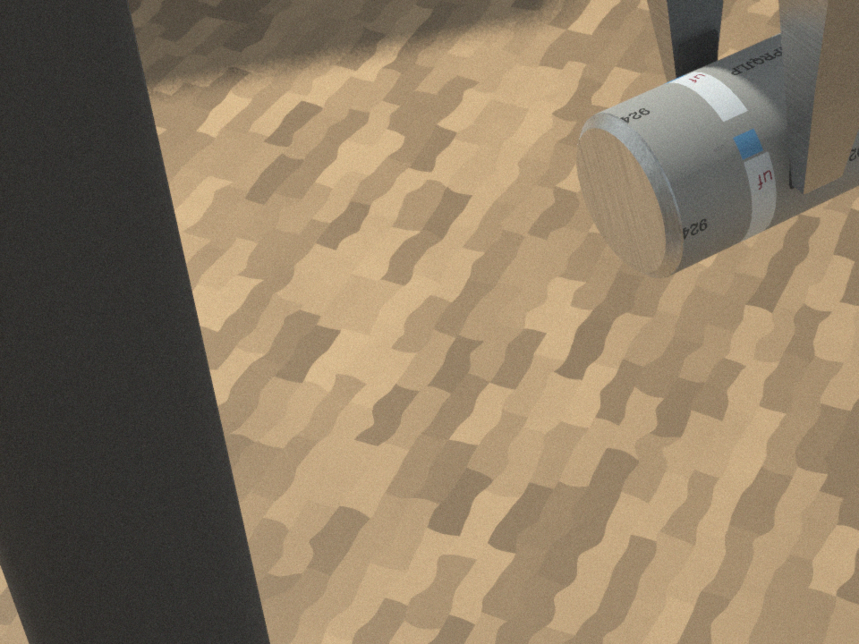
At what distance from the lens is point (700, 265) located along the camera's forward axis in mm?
1273

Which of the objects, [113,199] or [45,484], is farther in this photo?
[45,484]

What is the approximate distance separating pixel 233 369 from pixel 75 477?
28.37 inches

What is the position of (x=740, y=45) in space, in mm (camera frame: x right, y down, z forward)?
(217, -193, 1475)

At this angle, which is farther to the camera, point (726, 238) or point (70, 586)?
point (726, 238)

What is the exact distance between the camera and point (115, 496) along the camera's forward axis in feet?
1.556

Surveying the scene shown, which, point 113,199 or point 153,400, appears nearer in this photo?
point 113,199

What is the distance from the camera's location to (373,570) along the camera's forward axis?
1.066 meters

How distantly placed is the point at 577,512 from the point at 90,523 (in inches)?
25.38

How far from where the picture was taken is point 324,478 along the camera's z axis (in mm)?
1118

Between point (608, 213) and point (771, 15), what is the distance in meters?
0.754

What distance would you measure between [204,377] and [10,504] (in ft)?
0.172

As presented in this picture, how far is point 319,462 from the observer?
1127 millimetres

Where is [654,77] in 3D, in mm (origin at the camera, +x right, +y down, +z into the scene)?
(153, -167, 1439)

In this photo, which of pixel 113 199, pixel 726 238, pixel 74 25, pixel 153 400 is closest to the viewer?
pixel 74 25

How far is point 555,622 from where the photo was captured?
3.415 feet

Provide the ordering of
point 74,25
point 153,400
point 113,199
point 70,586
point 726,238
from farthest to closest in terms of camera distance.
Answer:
1. point 726,238
2. point 70,586
3. point 153,400
4. point 113,199
5. point 74,25

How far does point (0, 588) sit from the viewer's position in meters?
1.050

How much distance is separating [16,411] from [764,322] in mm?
831

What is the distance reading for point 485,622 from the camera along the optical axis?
1.040 m

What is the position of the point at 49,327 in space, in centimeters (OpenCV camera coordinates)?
(-7.8, 0.1, 43.2)

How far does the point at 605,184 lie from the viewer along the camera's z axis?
2.587ft

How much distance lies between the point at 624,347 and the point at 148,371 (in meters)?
0.773
